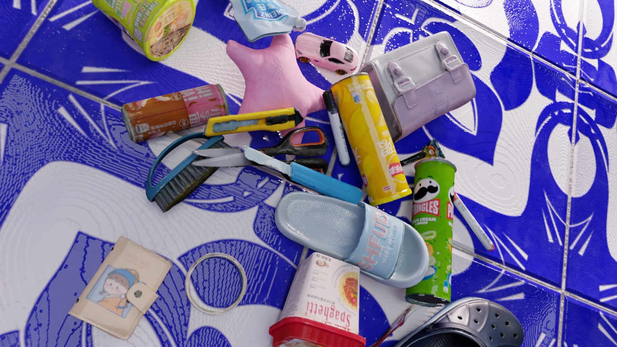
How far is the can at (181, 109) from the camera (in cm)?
66.1
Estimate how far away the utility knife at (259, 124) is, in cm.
65.9
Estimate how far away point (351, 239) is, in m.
0.63
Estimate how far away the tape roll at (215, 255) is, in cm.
63.0
